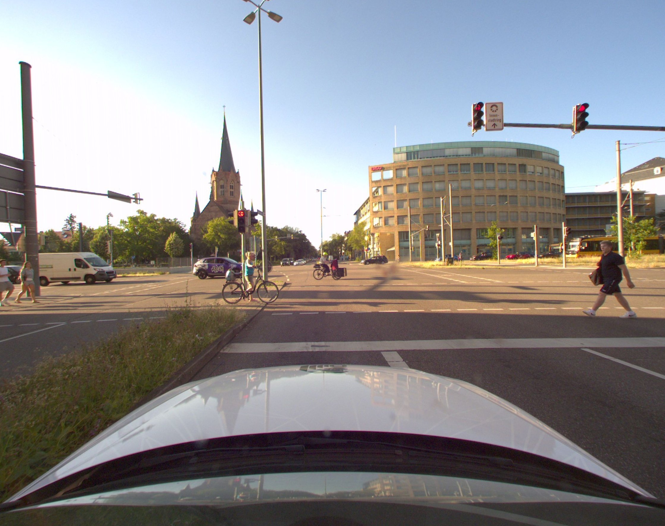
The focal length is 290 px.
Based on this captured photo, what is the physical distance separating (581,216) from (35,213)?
10301 cm

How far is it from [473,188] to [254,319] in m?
67.3

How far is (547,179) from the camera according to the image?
68548 mm

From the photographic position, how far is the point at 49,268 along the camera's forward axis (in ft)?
67.8

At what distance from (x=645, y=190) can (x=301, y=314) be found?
11127cm

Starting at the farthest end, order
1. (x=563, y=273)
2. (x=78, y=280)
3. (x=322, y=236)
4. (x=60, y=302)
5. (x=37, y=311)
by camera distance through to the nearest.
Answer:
(x=322, y=236)
(x=78, y=280)
(x=563, y=273)
(x=60, y=302)
(x=37, y=311)

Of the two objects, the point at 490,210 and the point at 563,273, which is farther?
the point at 490,210

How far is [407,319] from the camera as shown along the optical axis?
6.67 meters

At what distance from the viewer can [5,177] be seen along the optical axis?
13097mm

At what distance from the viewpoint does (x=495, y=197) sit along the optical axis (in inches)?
2529

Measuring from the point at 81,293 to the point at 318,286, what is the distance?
13.3m

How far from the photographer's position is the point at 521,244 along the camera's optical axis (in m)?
65.6

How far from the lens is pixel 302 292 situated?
1172 centimetres

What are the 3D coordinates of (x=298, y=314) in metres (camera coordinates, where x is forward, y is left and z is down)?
(7.54, 0.90, 1.31)

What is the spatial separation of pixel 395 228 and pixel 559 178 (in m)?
42.2

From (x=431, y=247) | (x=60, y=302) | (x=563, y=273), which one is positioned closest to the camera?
(x=60, y=302)

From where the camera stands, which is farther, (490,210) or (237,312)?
(490,210)

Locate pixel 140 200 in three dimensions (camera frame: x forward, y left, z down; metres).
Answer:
(21.79, 15.01, -4.82)

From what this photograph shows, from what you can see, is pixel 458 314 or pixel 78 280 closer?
pixel 458 314

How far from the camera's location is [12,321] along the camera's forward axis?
26.3ft

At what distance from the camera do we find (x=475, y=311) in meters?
7.58

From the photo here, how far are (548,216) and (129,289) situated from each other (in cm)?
8194

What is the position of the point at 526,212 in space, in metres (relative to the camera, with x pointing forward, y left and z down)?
(66.19, -42.96, -11.14)
